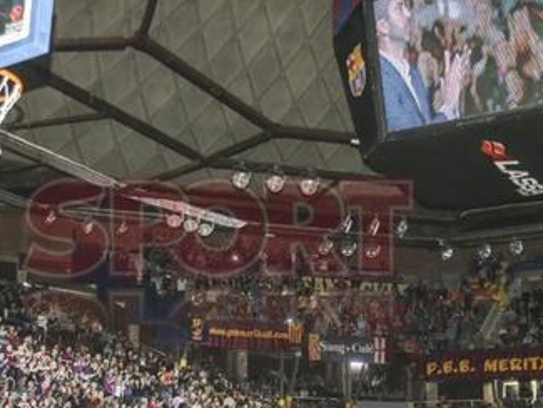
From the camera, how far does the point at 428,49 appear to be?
12289 mm

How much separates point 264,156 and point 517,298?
45.9 ft

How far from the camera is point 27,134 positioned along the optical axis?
25.5m

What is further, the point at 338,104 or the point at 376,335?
the point at 376,335

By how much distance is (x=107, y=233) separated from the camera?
109 feet

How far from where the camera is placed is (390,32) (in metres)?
12.5

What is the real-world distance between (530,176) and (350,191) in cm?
1686

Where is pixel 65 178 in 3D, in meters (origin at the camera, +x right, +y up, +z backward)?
(-6.78, 0.86, -28.40)

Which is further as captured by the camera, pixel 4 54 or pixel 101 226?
pixel 101 226

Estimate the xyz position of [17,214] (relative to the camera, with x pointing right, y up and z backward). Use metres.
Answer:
(-9.68, -0.41, -32.63)

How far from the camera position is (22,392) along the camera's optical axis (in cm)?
2140

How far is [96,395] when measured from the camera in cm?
2370

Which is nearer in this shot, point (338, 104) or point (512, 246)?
point (338, 104)

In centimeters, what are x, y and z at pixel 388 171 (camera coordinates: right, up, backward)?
(180, 50, -1363)

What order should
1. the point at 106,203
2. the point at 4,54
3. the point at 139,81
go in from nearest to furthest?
the point at 4,54, the point at 139,81, the point at 106,203

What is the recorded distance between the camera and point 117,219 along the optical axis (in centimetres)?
3340

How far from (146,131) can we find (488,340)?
57.7 ft

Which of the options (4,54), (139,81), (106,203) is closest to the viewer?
(4,54)

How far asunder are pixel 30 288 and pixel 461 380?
1654cm

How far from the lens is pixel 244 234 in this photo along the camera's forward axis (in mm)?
34290

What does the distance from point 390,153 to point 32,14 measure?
5.99 meters

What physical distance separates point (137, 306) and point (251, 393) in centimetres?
603

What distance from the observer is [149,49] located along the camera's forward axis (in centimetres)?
2036
